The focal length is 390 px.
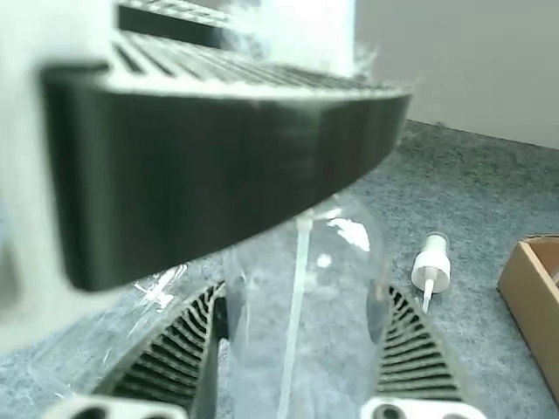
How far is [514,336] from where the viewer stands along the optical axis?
235 millimetres

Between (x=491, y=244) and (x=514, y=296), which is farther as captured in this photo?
(x=491, y=244)

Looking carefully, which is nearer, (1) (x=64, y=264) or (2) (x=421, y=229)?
(1) (x=64, y=264)

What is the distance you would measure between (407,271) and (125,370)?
222 millimetres

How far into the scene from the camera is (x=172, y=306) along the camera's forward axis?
24.2cm

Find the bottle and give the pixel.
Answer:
(298, 252)

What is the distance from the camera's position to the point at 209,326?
3.87 inches

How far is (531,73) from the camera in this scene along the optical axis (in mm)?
373

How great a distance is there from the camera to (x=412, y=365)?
8.1 centimetres

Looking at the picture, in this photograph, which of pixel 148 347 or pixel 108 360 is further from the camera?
pixel 108 360

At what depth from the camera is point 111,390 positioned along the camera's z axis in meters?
0.074

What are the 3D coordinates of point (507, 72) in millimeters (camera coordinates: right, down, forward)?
(210, -133, 380)

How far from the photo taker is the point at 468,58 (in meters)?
0.385

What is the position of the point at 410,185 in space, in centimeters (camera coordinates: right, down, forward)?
(10.6, -2.2, 34.8)

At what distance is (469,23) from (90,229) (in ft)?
1.369

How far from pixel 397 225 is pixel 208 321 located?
23.3cm

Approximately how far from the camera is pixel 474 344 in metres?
0.230

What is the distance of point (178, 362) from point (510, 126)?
0.427 meters
